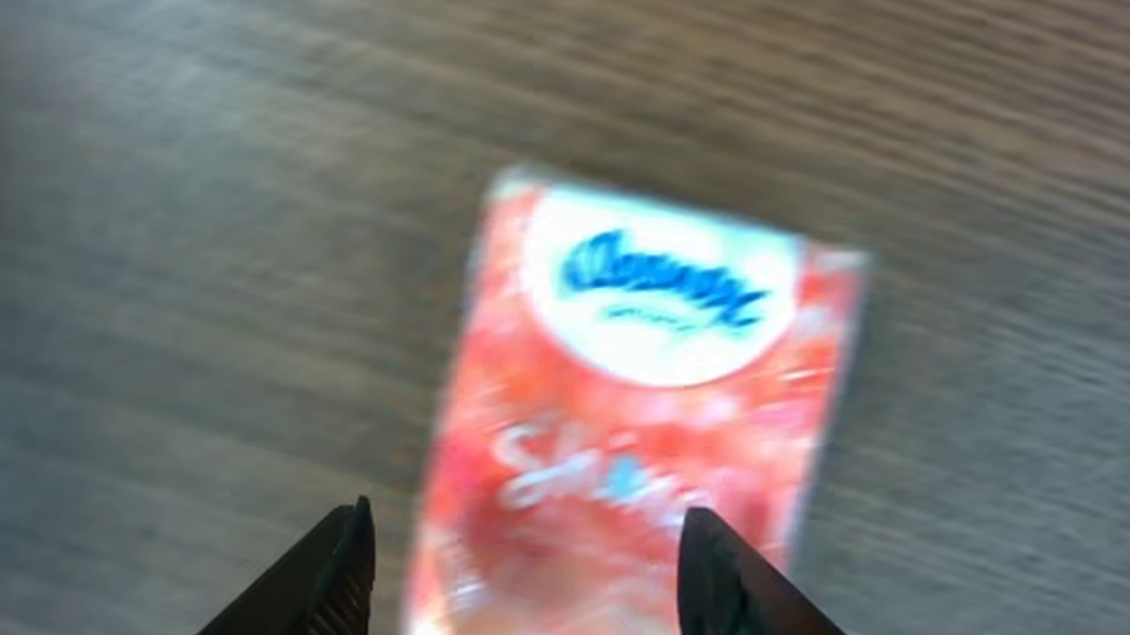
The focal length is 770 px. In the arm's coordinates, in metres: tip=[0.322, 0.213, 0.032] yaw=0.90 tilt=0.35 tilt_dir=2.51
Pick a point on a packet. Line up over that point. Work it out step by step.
Packet: at (657, 336)
Spot straight below the gripper: (526, 490)
Offset right in the picture ≈ 0.018 m
Offset up in the picture ≈ 0.024 m
Picture right, in the arm's axes = (cos(yaw), sin(yaw)) = (cos(0.90), sin(0.90)) = (0.622, 0.783)
Picture up, in the arm's axes = (-sin(yaw), cos(yaw)) = (-0.783, 0.622)
Move = offset right * picture right + offset up * picture up = 0.018 * (0.622, 0.783) + 0.024 * (-0.783, 0.622) = (-0.008, 0.029) m
Goal = tip + move = (0.322, 0.213) + (-0.008, 0.029) = (0.314, 0.242) m
Distance to move = sqrt((-0.008)^2 + 0.029^2) = 0.030 m
Lined up already (within 0.02 m)? 0.030 >= 0.02, so no
